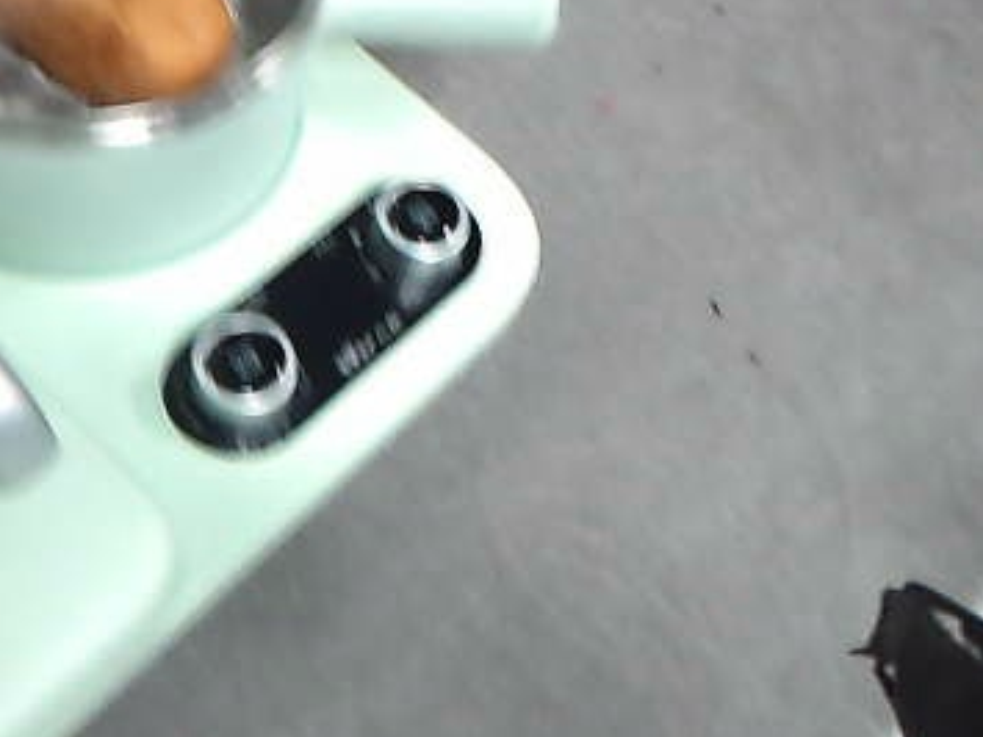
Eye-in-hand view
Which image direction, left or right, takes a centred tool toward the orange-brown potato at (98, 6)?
left
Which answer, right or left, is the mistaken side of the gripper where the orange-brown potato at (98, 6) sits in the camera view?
right
